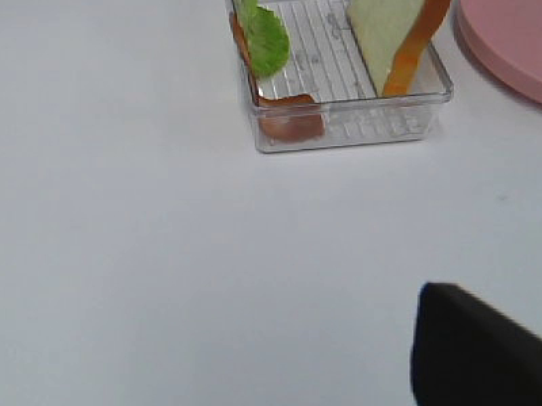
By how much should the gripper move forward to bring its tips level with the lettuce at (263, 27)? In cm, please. About 39.9 centimetres along the axis.
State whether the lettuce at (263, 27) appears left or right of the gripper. Should be right.
